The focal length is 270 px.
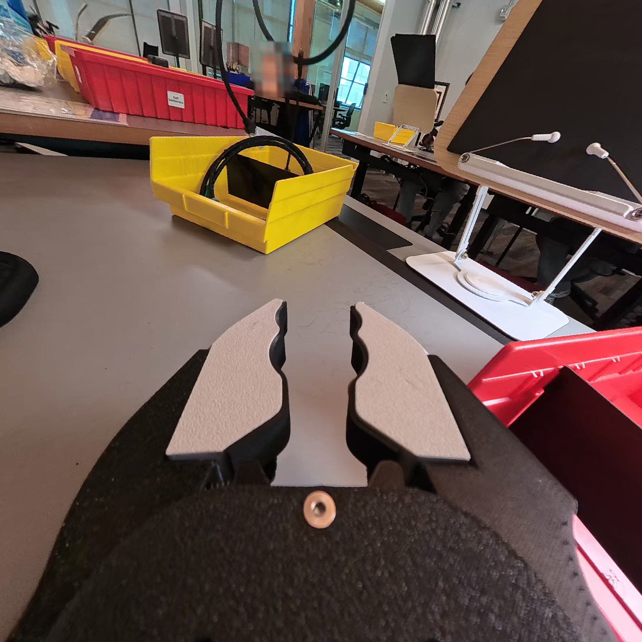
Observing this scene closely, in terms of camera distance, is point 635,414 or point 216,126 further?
point 216,126

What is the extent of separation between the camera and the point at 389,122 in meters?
4.73

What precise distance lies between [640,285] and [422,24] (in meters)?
5.19

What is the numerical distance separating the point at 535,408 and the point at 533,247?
384.3 cm

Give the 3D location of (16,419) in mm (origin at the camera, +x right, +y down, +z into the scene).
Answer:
(-191, 62, 169)

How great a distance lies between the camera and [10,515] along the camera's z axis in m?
0.14

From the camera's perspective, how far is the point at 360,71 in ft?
16.27

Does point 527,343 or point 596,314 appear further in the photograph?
point 596,314

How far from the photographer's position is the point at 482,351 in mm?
314

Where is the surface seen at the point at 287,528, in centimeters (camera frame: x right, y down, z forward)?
(-0.6, 3.6, 4.7)

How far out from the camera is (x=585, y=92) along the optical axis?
0.29 metres

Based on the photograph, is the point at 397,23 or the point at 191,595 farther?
the point at 397,23

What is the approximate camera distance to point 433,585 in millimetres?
41

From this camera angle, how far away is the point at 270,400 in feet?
0.25

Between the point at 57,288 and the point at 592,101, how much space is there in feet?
1.92

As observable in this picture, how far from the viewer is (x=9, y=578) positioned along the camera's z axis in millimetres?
120

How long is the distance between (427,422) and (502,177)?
0.39 meters

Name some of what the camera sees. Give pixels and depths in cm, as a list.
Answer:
- yellow bin (302, 212): 41.4 cm
- white stand (486, 288): 42.3 cm
- grey table (121, 278): 29.2 cm
- red bin (555, 364): 17.9 cm
